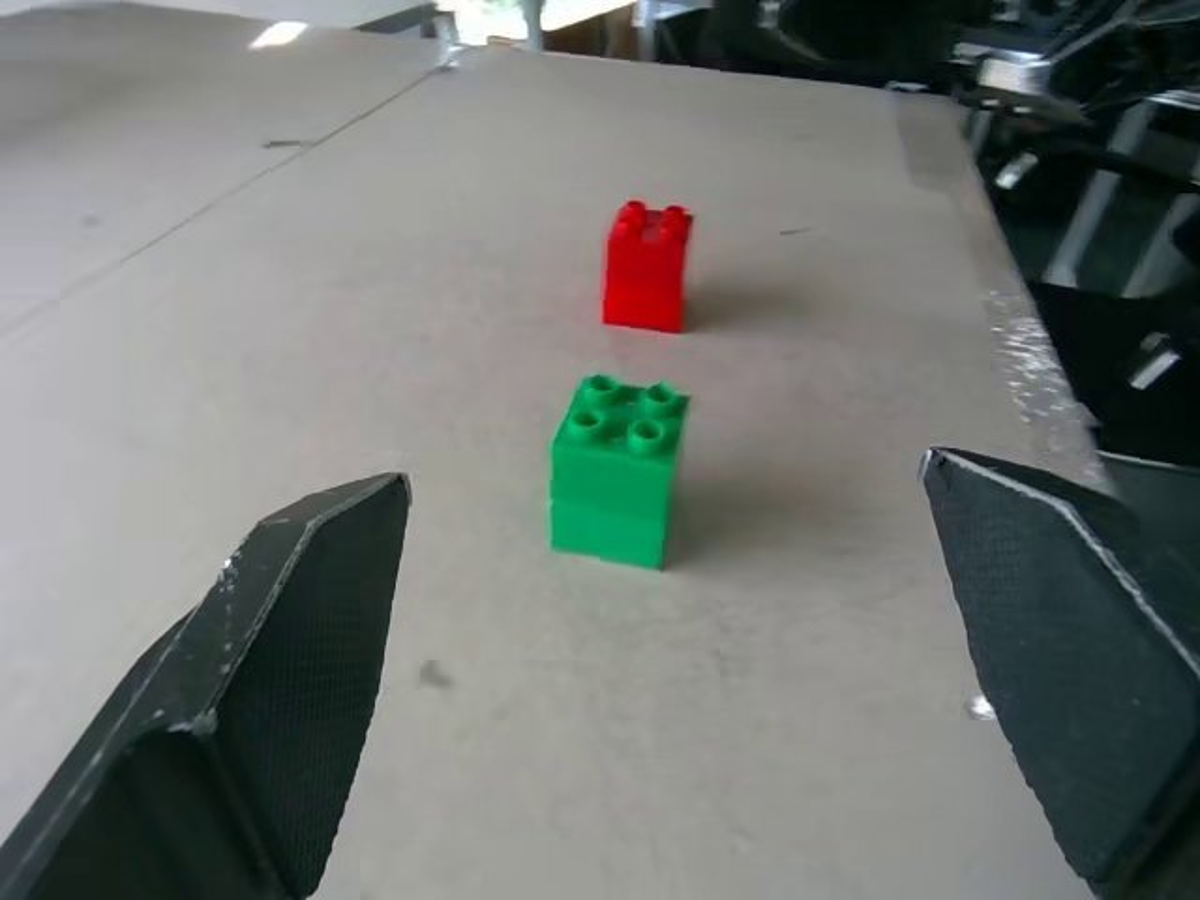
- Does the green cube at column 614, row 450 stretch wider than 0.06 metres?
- no
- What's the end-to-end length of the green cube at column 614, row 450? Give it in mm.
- 49 millimetres
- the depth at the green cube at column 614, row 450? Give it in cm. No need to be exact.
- 19 centimetres
